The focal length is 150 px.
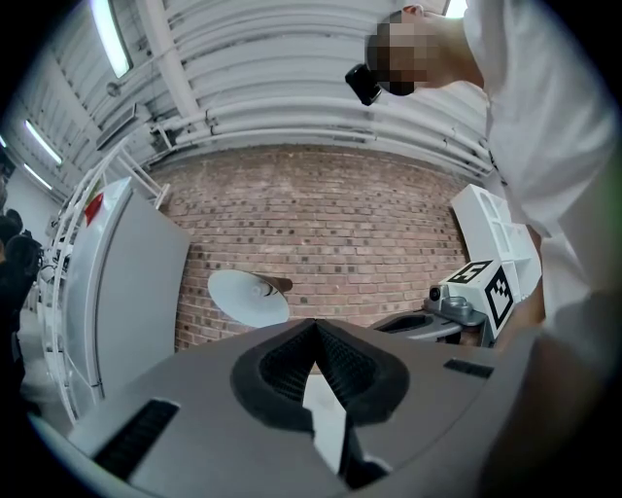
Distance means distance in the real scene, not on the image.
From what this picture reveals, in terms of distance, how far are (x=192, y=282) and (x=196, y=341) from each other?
14.74 inches

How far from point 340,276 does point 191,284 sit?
3.110ft

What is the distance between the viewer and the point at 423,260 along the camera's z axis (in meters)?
0.88

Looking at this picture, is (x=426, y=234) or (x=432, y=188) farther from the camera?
(x=432, y=188)

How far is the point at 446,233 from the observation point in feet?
3.17

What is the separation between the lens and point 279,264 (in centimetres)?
84.9

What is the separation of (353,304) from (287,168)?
1.15 meters

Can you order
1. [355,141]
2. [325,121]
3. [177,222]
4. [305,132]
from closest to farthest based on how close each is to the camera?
[177,222] → [325,121] → [305,132] → [355,141]

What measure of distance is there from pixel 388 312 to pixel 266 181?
1.26m

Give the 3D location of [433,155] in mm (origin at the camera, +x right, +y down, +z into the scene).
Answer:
(1371, -1040, 1200)

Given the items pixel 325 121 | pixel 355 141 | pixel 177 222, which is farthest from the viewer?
pixel 355 141

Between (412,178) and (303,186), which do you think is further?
(412,178)

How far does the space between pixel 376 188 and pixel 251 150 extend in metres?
1.25

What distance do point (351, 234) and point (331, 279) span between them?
1.052ft

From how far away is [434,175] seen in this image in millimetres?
1239

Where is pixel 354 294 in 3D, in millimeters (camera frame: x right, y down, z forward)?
(241, 269, 798)

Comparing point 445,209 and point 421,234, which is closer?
point 421,234

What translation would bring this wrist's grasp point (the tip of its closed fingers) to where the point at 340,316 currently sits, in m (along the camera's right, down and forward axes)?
(0.149, 0.329, 0.643)

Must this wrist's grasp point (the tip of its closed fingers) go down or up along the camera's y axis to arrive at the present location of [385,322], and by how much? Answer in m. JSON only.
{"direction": "down", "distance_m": 0.040}

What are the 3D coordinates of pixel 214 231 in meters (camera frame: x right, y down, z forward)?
(-0.687, -0.107, 0.914)

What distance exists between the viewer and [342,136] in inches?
49.88

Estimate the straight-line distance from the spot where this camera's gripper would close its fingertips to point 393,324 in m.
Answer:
0.11

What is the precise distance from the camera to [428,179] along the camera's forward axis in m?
1.20

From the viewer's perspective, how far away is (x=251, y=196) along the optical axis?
1.03 m

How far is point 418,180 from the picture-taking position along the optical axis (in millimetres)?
1173

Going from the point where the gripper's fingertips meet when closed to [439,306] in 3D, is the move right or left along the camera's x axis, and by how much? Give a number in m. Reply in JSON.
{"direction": "right", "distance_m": 0.164}

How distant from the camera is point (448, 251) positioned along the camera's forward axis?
908 mm
